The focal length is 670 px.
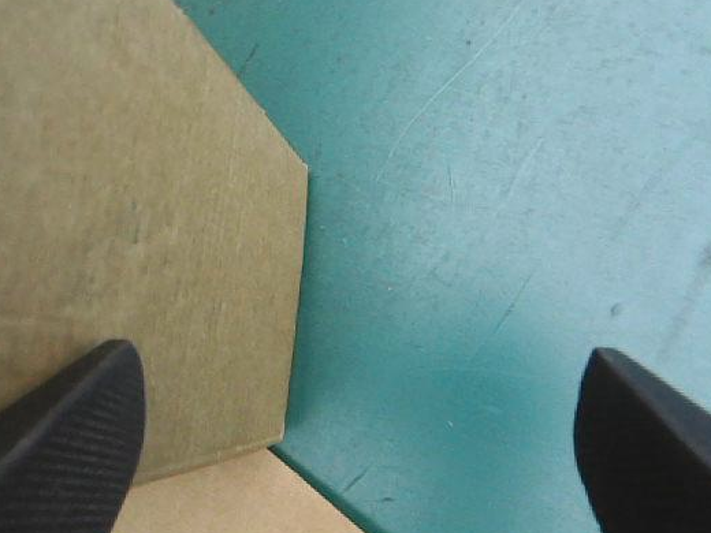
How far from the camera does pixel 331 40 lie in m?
0.272

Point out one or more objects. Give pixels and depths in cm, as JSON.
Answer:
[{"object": "wall", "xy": [97, 192], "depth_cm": 11.8}]

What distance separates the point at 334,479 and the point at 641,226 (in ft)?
0.481

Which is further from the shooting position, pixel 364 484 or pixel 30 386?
pixel 364 484

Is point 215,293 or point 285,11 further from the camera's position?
point 285,11

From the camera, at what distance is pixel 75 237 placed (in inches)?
4.45

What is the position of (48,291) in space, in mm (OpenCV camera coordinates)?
(-48, 4, 108)

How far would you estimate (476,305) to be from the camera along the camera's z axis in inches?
10.07

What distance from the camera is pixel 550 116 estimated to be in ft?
0.838

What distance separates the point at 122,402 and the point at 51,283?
0.074ft

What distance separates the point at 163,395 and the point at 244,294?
0.177ft

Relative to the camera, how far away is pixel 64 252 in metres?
0.111

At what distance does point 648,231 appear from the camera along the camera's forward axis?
24.7cm

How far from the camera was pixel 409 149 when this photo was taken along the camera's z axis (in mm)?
264

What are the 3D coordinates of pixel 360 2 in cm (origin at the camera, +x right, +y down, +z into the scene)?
(0.2, -10.9, 27.1)

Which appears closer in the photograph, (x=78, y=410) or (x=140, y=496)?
(x=78, y=410)

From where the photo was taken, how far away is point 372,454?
25.8 cm

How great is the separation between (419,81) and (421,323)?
9.5 centimetres
